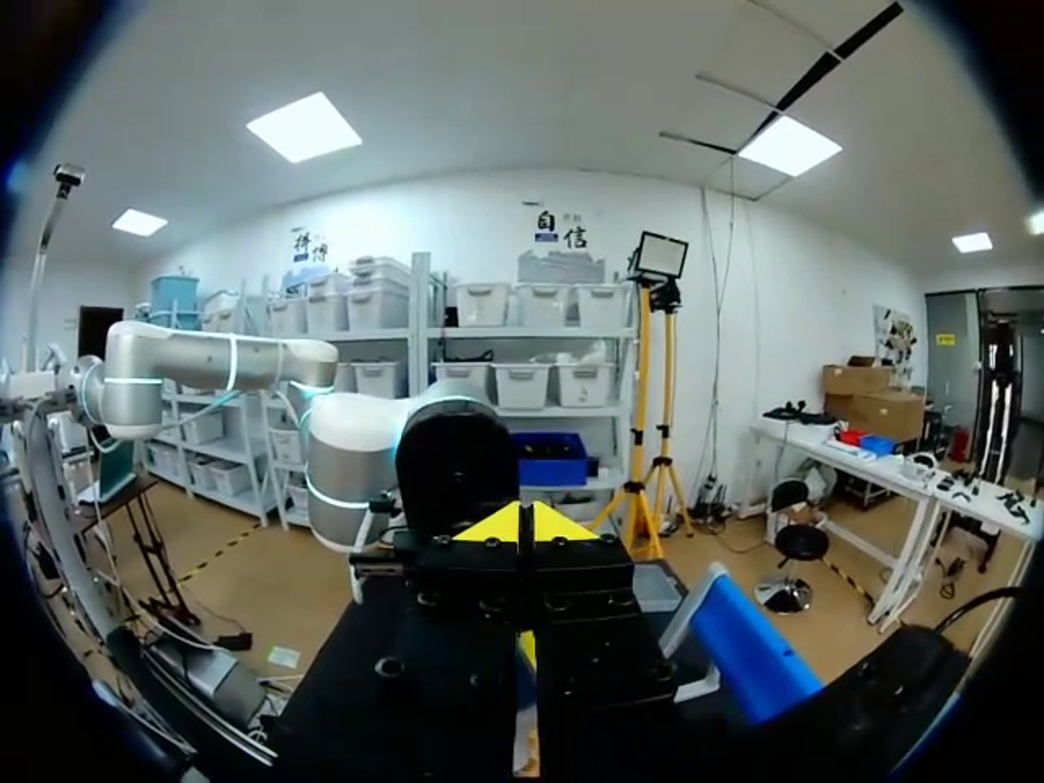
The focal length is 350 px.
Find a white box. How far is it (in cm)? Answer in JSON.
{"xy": [519, 382], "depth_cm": 171.3}
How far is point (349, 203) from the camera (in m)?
2.225
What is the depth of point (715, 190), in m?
2.236
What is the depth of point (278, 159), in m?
1.542
